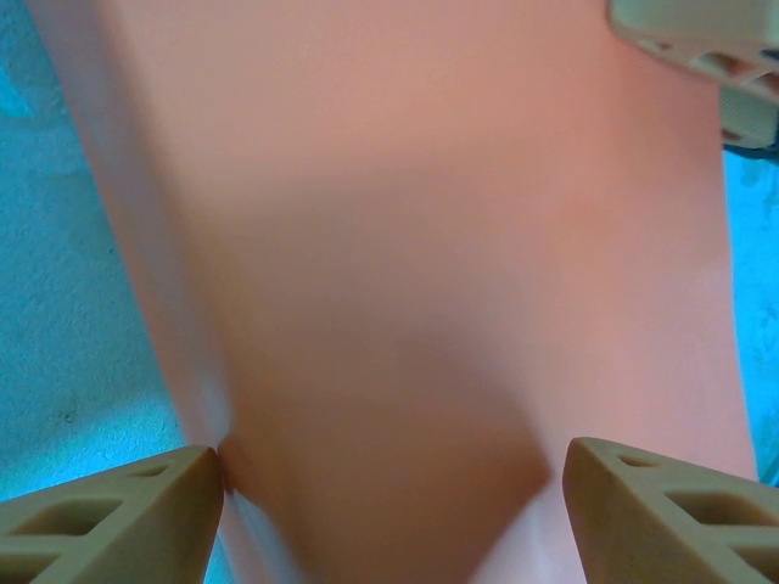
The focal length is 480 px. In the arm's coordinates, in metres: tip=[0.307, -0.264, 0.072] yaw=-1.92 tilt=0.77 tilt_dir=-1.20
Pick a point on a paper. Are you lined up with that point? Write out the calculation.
Paper: pixel (402, 304)
Where the gripper would land if lowered vertically: (388, 461)
Offset right in the picture ≈ 0.000 m
Offset up in the picture ≈ 0.031 m
Picture right, in the arm's axes = (cos(yaw), sin(yaw)) = (cos(-1.92), sin(-1.92)) = (-0.342, -0.940)
Picture up, in the arm's axes = (-sin(yaw), cos(yaw)) = (0.940, -0.342)
Move = offset right * picture right + offset up * picture up = 0.000 * (-0.342, -0.940) + 0.031 * (0.940, -0.342) = (0.029, -0.011) m
New position = tip + move = (0.307, -0.264) + (0.029, -0.011) = (0.336, -0.275) m
Length of the move = sqrt(0.029^2 + (-0.011)^2) = 0.031 m
Lined up (within 0.02 m)? 0.031 >= 0.02, so no
